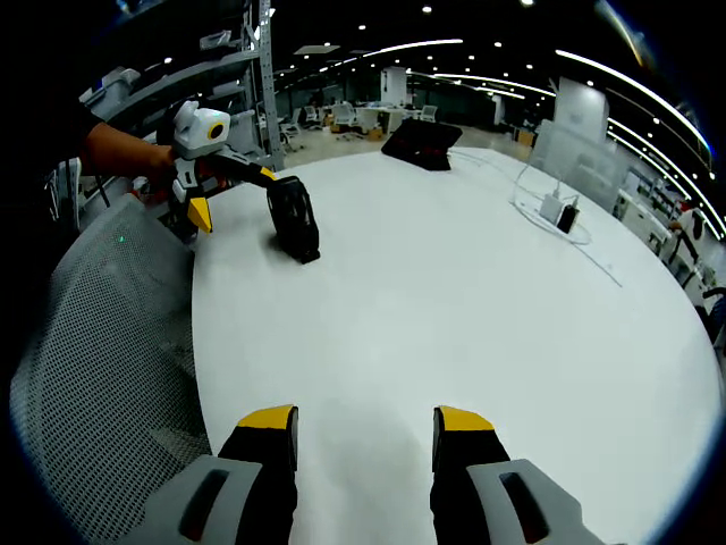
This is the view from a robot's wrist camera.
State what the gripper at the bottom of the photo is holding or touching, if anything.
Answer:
Nothing; its two fingers are apart with nothing between them.
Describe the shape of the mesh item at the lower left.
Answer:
It has a curved, rounded outline, like the side of a basket or chair back.
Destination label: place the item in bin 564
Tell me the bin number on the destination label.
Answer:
Bin 564
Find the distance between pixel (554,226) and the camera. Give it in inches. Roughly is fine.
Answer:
13 inches
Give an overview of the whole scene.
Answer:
A large white table fills most of the view, with a few dark objects, a white cable and adapters on it. On the left, another robot gripper reaches towards a black object, beside metal shelving and a grey mesh item. Behind is a big room with desks, chairs and bright strip lights on a dark ceiling.
